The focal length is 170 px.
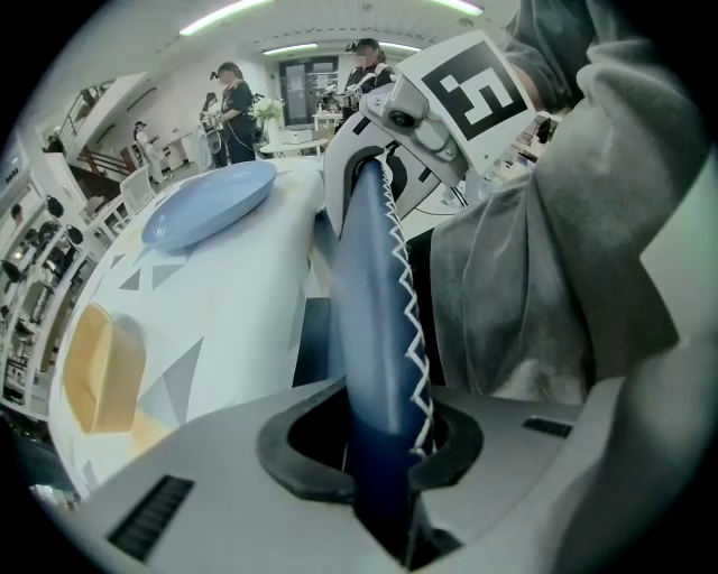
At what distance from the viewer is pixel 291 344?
0.431ft

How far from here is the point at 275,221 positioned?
0.678ft

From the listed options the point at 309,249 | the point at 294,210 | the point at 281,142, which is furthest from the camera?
the point at 281,142

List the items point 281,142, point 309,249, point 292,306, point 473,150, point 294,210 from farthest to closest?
point 281,142 > point 294,210 > point 309,249 > point 292,306 > point 473,150

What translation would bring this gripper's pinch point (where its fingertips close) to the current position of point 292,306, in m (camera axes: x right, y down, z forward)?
(-0.072, -0.037, 0.039)

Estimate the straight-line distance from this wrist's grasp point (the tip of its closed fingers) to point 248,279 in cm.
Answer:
14.6

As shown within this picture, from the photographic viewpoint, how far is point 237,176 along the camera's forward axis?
244 millimetres

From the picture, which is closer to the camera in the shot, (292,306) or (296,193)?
(292,306)

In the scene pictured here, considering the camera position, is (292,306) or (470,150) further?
(292,306)

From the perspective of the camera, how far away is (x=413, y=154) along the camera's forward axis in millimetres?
115

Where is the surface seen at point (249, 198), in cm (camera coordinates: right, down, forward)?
(-15.2, -12.3, 18.8)

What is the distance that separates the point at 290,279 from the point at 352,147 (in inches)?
5.25

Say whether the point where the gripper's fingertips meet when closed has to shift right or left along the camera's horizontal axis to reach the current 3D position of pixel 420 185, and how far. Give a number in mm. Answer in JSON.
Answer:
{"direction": "right", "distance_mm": 45}

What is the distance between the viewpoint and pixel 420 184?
13.3 cm

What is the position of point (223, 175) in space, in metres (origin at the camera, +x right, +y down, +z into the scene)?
(-0.275, -0.229, 0.242)

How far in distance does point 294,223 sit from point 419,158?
0.547 ft

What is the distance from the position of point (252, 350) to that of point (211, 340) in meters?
0.044

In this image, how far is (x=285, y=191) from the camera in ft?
0.827

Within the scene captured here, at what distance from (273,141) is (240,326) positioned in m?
1.388

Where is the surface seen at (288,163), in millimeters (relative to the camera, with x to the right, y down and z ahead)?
(-173, -301, 327)

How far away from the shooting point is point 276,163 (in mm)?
327

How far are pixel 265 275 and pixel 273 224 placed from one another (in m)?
0.085

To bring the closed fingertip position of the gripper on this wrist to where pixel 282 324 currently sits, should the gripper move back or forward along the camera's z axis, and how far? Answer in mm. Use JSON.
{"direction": "forward", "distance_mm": 27}

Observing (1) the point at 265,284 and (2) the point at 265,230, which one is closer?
(1) the point at 265,284

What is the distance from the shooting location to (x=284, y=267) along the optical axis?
0.554ft

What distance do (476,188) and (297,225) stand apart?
2267mm

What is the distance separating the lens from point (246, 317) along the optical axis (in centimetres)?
13.3
